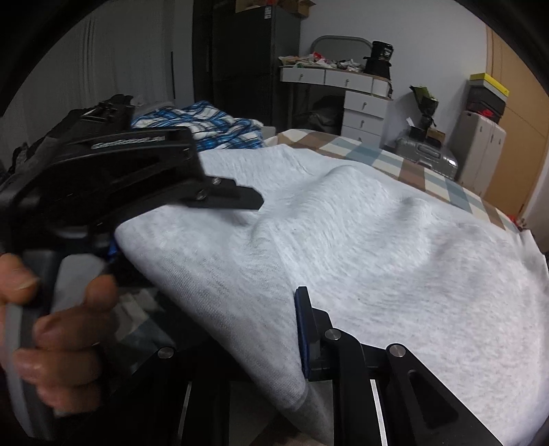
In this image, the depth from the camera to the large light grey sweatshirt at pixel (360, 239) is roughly 0.18 m.
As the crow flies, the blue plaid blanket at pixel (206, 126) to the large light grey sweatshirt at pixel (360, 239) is 0.31 m.
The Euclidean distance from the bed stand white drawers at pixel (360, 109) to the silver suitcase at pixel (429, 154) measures 0.63 m.
